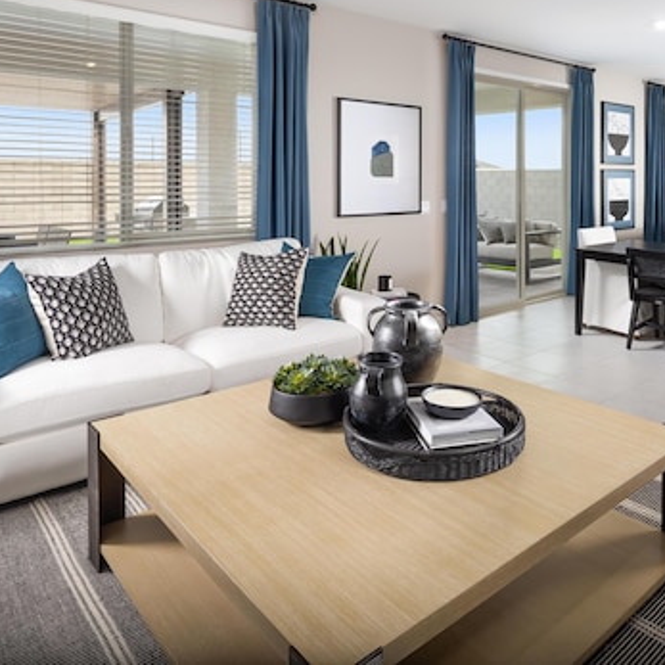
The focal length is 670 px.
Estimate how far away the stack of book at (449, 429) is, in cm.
192.8
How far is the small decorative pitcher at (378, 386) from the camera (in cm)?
196.6
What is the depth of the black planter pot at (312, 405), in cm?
216.0
